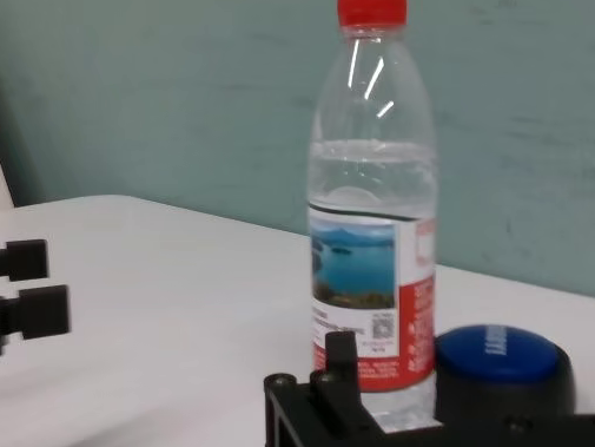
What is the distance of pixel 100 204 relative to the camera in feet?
3.197

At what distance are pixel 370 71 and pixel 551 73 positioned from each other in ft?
0.974

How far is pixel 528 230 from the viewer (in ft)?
1.975

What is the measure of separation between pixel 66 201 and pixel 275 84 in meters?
0.383

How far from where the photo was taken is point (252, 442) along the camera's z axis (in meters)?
0.373

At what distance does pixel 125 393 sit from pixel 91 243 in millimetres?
375

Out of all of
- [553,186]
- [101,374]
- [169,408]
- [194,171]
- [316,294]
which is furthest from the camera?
[194,171]

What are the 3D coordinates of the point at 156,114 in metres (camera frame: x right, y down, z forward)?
(-0.184, -0.141, 0.944)

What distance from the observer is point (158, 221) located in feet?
2.864

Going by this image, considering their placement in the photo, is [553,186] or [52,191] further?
[52,191]

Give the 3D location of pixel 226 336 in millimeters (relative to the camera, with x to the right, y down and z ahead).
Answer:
(-51, 81, 512)

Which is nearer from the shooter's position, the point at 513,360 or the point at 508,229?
the point at 513,360

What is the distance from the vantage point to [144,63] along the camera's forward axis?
93.9 cm

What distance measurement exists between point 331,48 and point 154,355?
37.2 cm

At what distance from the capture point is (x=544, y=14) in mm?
559

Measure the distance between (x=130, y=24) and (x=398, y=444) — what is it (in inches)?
35.85

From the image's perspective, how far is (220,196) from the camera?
2.895ft

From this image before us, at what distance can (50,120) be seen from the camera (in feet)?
3.763

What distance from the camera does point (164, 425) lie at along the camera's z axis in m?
0.394

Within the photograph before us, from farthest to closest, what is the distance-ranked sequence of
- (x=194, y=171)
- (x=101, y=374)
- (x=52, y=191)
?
(x=52, y=191)
(x=194, y=171)
(x=101, y=374)

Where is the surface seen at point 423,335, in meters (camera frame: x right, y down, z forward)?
(0.062, 0.055, 0.345)

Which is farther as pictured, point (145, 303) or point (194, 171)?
point (194, 171)

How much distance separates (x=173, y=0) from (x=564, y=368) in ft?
2.190
